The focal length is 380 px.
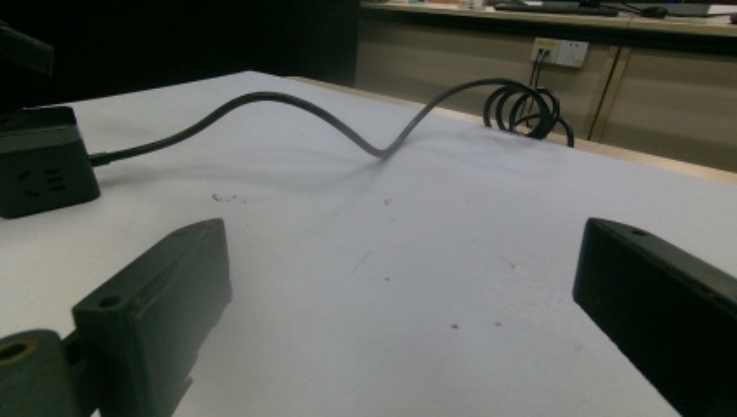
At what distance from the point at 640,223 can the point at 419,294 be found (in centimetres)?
18.4

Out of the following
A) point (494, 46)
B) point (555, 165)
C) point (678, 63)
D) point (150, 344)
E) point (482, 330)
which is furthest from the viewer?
point (494, 46)

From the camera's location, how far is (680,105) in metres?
1.220

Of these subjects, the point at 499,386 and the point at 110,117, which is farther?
the point at 110,117

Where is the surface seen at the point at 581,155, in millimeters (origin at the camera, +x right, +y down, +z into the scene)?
(214, -54, 374)

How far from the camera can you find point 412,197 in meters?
0.292

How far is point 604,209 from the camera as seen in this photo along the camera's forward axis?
0.284 metres

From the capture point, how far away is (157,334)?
0.205ft

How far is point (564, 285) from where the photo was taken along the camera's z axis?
21.0 cm

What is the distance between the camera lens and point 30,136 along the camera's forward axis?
236mm

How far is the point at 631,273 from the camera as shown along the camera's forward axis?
74 mm

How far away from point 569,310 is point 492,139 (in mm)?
246

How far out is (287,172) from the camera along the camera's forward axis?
32.2 cm

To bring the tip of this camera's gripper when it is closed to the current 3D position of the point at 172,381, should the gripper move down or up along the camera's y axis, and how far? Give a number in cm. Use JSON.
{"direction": "down", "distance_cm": 2.3}

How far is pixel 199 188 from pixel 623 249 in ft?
0.937

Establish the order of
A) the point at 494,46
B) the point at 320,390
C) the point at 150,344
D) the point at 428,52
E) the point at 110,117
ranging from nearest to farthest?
the point at 150,344 < the point at 320,390 < the point at 110,117 < the point at 494,46 < the point at 428,52

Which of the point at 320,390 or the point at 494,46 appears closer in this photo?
the point at 320,390

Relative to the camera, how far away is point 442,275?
0.215 m

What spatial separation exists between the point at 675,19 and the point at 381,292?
1.527m

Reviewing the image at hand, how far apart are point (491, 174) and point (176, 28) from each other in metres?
0.752

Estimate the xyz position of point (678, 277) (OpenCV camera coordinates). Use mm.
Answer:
(53, 11, 64)

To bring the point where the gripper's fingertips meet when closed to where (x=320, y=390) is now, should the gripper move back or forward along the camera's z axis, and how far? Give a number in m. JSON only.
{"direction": "forward", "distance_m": 0.041}

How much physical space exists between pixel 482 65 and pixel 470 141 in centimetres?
126.7

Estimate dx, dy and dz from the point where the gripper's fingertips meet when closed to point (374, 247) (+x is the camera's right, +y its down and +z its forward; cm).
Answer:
(-0.4, 1.6, 12.4)

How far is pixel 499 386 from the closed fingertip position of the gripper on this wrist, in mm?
91

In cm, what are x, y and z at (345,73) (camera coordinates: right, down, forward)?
(-6.9, -42.7, 118.4)
